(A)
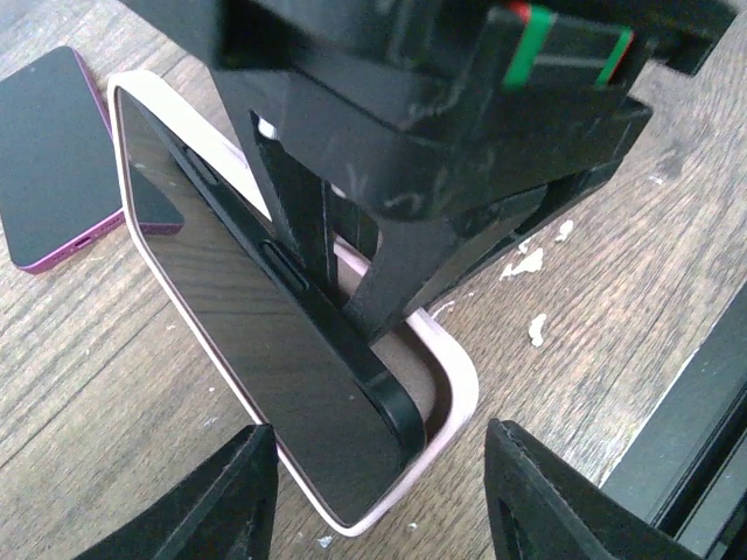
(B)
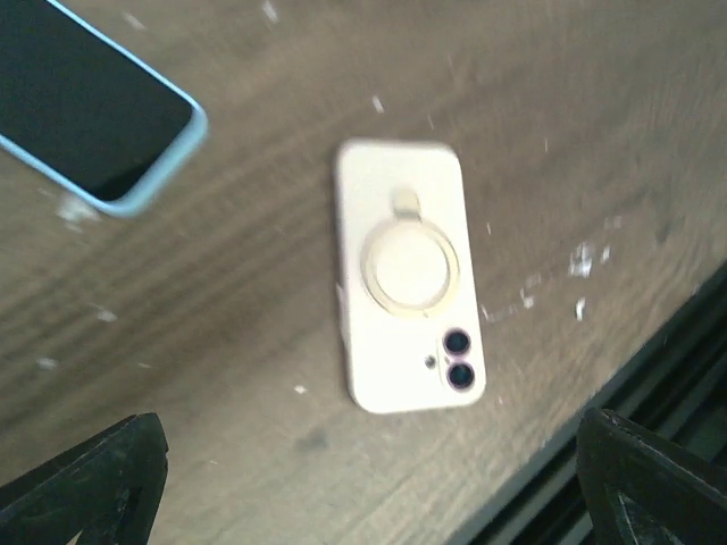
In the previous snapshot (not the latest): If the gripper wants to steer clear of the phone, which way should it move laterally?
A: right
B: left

A

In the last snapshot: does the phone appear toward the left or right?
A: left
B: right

A

